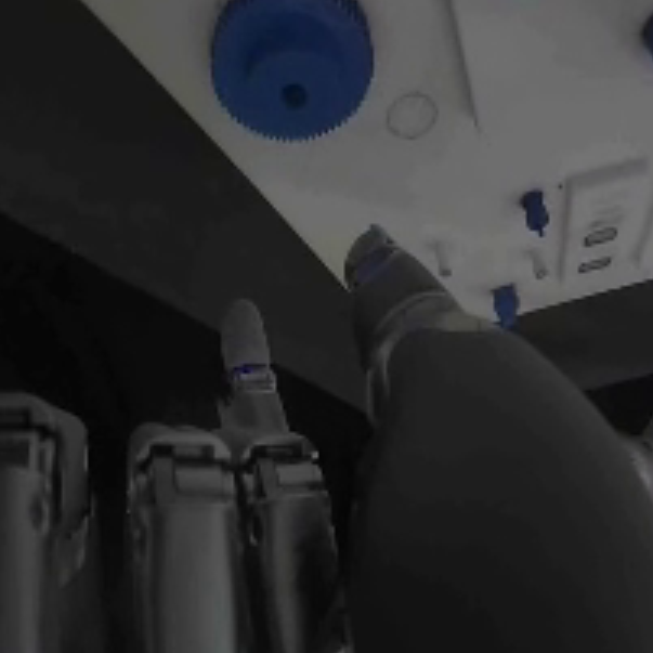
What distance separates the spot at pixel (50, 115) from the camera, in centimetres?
About 17.2 centimetres.
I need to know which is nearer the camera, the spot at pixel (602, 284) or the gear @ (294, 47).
The closer one is the gear @ (294, 47).
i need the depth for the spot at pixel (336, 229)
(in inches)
It's about 10.2 inches away.
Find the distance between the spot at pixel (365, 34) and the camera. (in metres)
It's 0.148 metres away.
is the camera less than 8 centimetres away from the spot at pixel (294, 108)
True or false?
False.
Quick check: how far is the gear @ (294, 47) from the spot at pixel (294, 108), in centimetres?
approx 2.3 centimetres
